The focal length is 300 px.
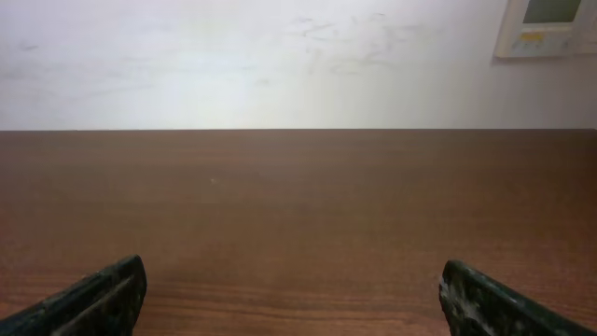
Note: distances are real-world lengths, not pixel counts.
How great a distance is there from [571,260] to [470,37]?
1.273 feet

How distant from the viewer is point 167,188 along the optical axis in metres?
0.45

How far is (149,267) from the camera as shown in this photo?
0.32 m

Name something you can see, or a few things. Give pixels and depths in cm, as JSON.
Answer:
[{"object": "white wall panel", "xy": [546, 25], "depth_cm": 50.0}]

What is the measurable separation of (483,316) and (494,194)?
41.3cm

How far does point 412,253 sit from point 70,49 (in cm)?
68.7

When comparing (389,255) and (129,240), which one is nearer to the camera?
(389,255)

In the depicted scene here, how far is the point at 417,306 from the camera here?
27.2 cm

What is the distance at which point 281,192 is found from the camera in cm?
43.5

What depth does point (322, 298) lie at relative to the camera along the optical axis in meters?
0.28

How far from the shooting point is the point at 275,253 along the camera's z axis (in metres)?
0.33

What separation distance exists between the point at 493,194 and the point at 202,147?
1.571 ft

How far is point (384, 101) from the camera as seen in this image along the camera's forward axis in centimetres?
59.1

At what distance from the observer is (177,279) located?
305 mm

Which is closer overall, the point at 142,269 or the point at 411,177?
the point at 142,269

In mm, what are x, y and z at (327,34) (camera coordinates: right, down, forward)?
(57, -235, 536)

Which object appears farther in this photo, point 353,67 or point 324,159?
point 353,67

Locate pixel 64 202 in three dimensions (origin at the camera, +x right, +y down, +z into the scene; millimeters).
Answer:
(-330, 50, 428)
